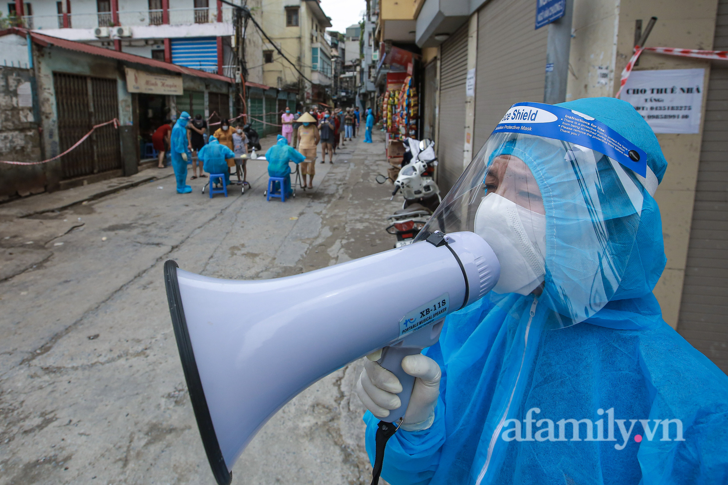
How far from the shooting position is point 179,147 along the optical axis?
29.6ft

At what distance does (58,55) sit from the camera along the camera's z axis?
9109 millimetres

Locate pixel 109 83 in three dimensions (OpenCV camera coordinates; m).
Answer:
(-6.36, -3.96, 10.95)

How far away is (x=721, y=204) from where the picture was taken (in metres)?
2.73

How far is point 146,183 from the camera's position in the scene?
10797mm

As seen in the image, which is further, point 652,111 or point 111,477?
point 652,111

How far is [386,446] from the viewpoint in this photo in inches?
45.0

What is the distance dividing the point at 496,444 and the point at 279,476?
5.17 ft

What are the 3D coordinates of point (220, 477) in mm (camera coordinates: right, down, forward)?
(-239, 392, 731)

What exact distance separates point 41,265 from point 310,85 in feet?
122

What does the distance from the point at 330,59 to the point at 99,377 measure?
51033mm

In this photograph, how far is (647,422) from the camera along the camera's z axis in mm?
876

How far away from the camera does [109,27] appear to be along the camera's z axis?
80.2 feet

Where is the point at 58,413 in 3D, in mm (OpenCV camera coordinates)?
(-1833, 1026, 2629)

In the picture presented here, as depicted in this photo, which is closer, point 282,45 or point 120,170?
point 120,170

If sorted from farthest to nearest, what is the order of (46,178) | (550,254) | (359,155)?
(359,155) → (46,178) → (550,254)

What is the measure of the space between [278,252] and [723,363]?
4561mm

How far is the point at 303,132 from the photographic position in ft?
34.3

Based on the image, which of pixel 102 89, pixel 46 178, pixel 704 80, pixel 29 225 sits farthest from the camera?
pixel 102 89

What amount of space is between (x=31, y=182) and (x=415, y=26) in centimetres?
844

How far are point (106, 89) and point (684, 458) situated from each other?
12919mm

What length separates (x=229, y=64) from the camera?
24.5 meters

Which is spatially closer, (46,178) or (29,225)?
(29,225)
